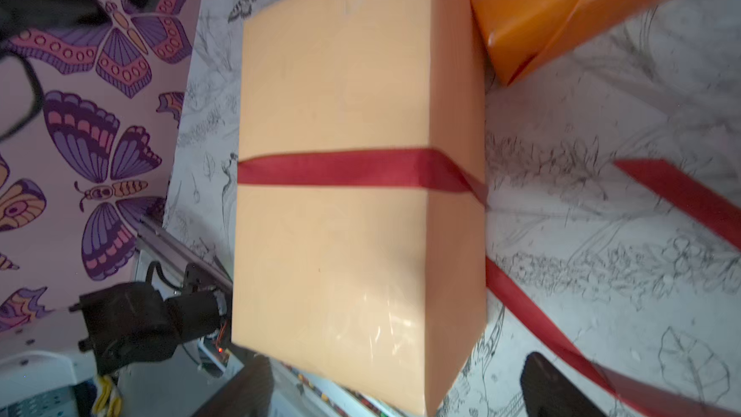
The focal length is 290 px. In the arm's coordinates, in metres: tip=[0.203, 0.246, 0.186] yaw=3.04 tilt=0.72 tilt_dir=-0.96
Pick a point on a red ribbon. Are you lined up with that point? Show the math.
Red ribbon: at (386, 167)
Where the gripper would land if it went straight down: (498, 284)
Gap right in the picture ≈ -0.031 m
Gap up in the picture ≈ 0.075 m
Picture right, in the arm's axes = (cos(yaw), sin(yaw)) = (cos(3.04), sin(3.04)) = (-0.995, 0.101)
Picture up, in the arm's axes = (-sin(yaw), cos(yaw)) = (-0.101, -0.995)
Move = gap right × picture right + gap up × picture up = -0.031 × (-0.995, 0.101) + 0.075 × (-0.101, -0.995) = (0.023, -0.078) m
New position = tip + move = (0.203, 0.246) + (0.023, -0.078) = (0.226, 0.168) m
Length of the move = √(0.023² + (-0.078)²) = 0.081 m
Lined up (within 0.02 m)? 0.081 ≥ 0.02, so no
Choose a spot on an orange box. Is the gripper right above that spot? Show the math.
Orange box: at (544, 6)
Where the gripper would land if it went straight down: (498, 284)
Gap right in the picture ≈ 0.043 m
Gap up in the picture ≈ 0.170 m
Picture right, in the arm's axes = (cos(yaw), sin(yaw)) = (cos(3.04), sin(3.04)) = (-0.995, 0.101)
Picture up, in the arm's axes = (-sin(yaw), cos(yaw)) = (-0.101, -0.995)
Move = gap right × picture right + gap up × picture up = 0.043 × (-0.995, 0.101) + 0.170 × (-0.101, -0.995) = (-0.060, -0.165) m
New position = tip + move = (0.203, 0.246) + (-0.060, -0.165) = (0.143, 0.081) m
Length of the move = √((-0.060)² + (-0.165)²) = 0.176 m
Lined up (within 0.02 m)? 0.176 ≥ 0.02, so no
